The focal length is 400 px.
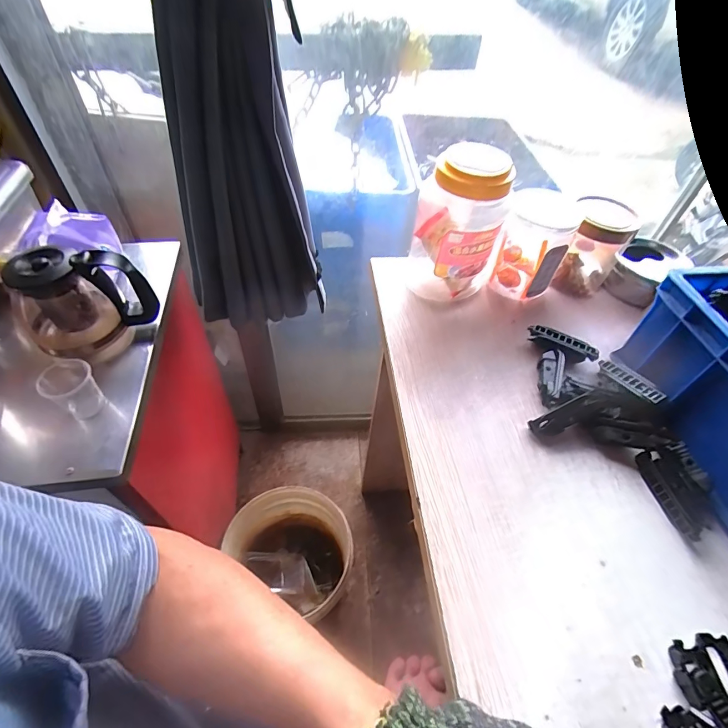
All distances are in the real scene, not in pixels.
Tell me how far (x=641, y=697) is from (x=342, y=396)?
3.233ft

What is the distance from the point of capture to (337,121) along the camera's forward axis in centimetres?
78.9

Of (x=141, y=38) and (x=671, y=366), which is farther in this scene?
(x=141, y=38)

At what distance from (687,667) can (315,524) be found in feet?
2.744

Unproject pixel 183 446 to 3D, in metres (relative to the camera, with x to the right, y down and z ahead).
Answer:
(-0.499, 0.229, 1.100)

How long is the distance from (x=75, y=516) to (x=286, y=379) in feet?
3.100

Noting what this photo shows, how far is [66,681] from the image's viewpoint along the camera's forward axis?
0.726 ft

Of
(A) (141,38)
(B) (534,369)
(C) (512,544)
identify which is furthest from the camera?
(A) (141,38)

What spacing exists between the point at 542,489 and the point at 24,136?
0.873 meters

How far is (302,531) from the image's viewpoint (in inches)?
42.15

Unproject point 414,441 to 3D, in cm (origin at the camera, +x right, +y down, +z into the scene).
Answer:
(5.0, 7.7, 39.2)

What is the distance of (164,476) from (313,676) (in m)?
1.007

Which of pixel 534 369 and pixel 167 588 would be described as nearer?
pixel 167 588

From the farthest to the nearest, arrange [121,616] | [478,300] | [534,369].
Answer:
[478,300] > [534,369] > [121,616]

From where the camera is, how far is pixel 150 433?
1065mm

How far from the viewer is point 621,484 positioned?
1.250ft

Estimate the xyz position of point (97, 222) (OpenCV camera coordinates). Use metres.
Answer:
(-0.400, -0.213, 0.597)

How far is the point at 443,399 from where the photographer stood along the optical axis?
0.429 metres

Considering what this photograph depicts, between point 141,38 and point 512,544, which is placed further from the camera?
point 141,38

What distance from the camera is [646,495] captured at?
0.375 metres

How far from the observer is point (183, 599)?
0.926 ft

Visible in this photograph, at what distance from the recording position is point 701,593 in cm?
32.1

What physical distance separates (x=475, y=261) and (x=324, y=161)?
58.1cm
